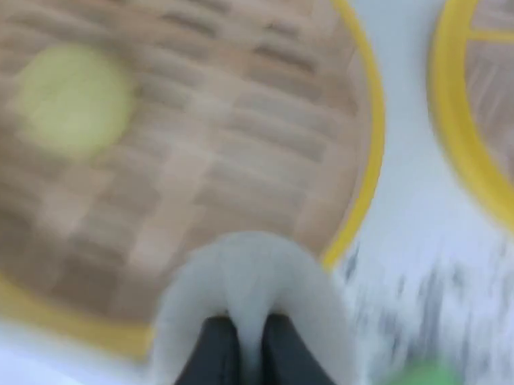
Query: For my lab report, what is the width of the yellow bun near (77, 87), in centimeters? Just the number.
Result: 6.3
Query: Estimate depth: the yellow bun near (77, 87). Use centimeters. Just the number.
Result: 32.9
